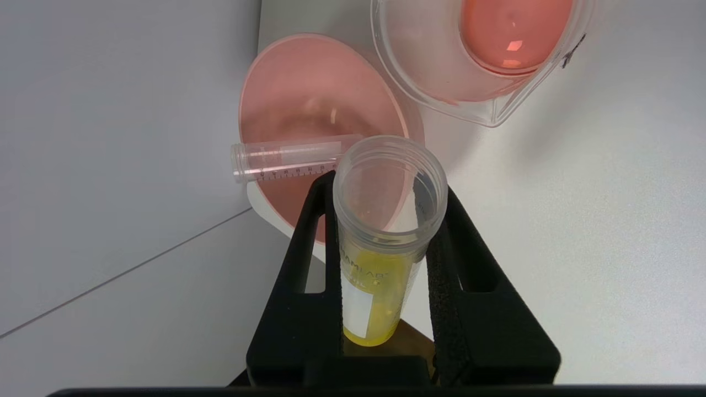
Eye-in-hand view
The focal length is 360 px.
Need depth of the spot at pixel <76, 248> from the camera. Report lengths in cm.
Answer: I'd estimate 29.3 centimetres.
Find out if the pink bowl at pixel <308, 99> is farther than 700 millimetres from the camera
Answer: No
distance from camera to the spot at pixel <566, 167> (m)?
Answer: It's about 0.233 metres away.
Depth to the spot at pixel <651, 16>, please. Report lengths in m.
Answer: That's 0.184 metres.
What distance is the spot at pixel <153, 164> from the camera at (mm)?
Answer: Its depth is about 314 millimetres.
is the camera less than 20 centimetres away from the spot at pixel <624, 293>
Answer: No
